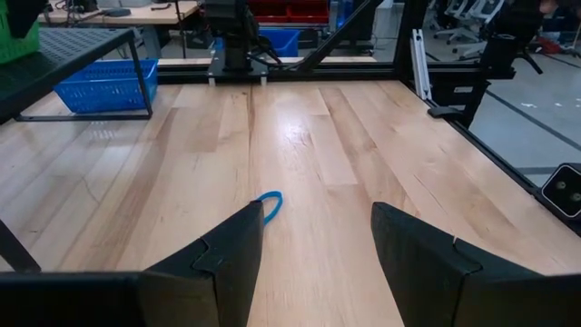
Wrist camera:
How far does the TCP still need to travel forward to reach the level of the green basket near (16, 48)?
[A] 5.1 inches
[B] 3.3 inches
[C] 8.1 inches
C
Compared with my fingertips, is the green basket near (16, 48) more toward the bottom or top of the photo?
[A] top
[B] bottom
A
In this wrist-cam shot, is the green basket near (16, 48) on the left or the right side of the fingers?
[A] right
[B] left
B
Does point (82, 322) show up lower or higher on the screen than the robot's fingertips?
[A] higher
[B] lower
B
